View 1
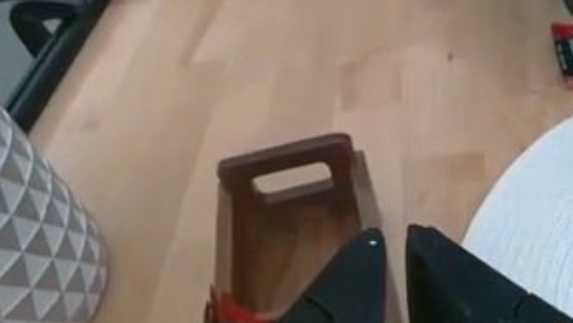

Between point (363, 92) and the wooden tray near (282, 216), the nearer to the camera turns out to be the wooden tray near (282, 216).
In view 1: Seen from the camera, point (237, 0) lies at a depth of 52.0 cm.
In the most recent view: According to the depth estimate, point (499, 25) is 39.6 cm from the camera.
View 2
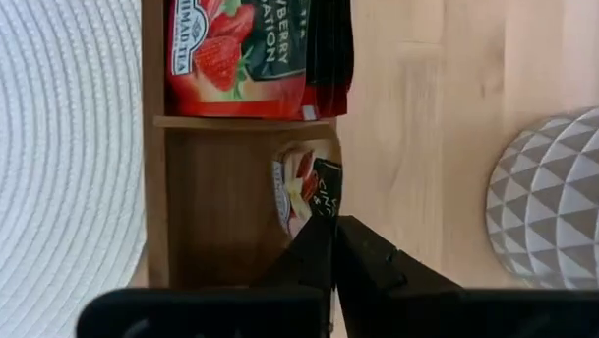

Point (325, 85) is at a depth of 9.7 cm.
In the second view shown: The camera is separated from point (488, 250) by 21.5 cm.
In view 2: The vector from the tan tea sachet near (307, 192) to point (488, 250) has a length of 16.7 cm.
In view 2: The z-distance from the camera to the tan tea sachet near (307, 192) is 11.7 cm.
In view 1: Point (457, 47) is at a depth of 39.2 cm.
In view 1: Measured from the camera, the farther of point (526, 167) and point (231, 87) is point (231, 87).
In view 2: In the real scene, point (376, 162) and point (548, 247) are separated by 10.0 cm, point to point.
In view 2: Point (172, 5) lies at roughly 11.6 cm from the camera.
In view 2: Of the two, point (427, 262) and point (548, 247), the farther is point (427, 262).
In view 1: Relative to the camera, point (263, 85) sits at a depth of 42.5 cm.
